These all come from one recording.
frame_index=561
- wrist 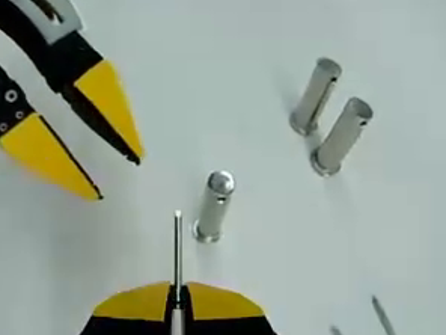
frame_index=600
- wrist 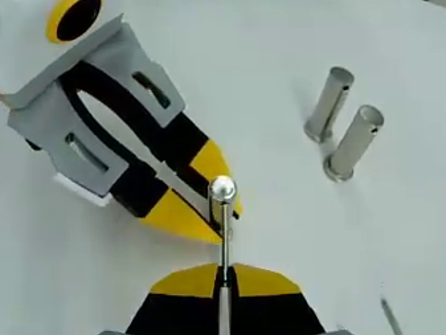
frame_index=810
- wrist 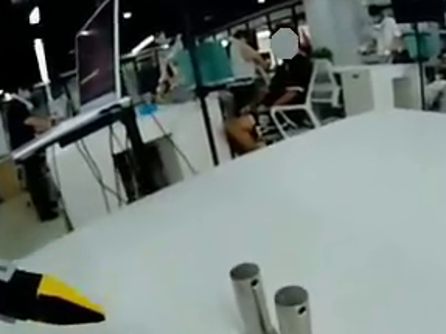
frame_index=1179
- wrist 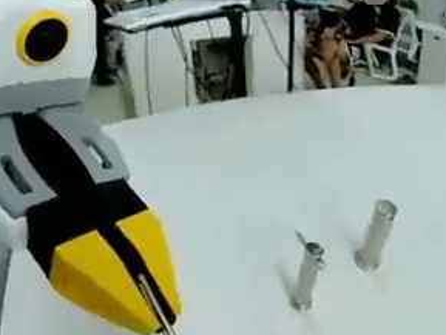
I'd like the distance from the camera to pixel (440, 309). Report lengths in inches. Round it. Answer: Maybe 9 inches.
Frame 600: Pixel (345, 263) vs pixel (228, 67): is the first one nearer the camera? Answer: Yes.
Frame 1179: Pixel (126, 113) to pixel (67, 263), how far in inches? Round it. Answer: It's about 106 inches.
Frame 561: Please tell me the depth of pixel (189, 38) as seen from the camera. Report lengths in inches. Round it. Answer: It's roughly 12 inches from the lens.
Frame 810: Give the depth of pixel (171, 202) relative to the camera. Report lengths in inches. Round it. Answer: Estimated at 21 inches.
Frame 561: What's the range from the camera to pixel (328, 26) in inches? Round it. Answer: I'd say 14 inches.
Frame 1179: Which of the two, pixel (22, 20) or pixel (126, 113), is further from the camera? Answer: pixel (126, 113)
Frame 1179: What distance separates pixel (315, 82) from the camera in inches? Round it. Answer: Approximately 88 inches.
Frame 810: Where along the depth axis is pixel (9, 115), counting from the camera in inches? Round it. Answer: 114 inches or so.
